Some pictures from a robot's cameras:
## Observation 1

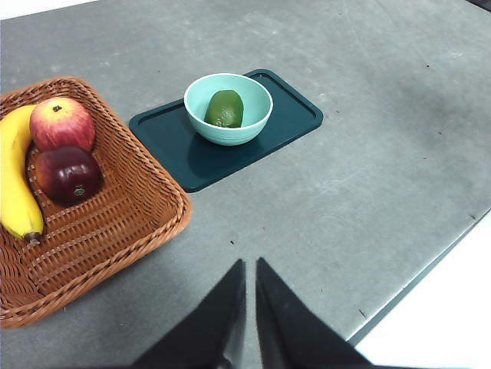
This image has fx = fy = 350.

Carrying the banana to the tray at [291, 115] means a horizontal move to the right in the frame.
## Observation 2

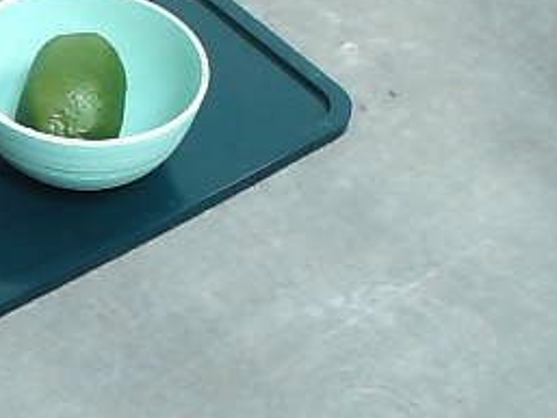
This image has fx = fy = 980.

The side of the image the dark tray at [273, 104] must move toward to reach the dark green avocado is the left.
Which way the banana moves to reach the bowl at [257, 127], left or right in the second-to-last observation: right.
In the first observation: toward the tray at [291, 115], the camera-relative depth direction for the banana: farther
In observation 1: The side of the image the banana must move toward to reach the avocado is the right.
